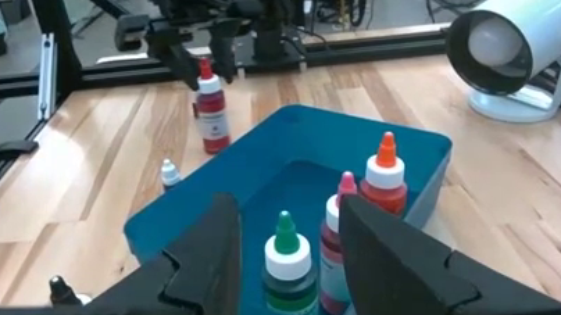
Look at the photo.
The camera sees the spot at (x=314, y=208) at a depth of 46cm.
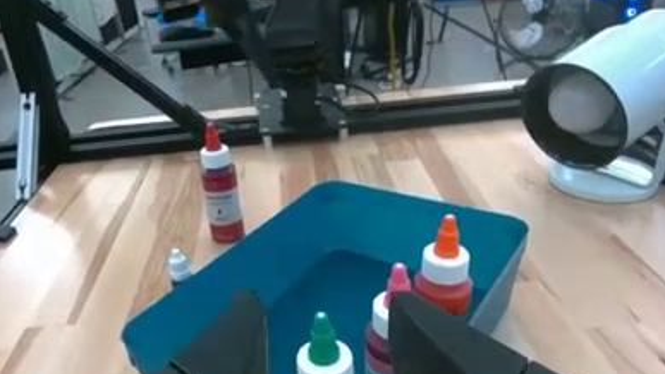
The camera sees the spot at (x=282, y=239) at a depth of 48cm.
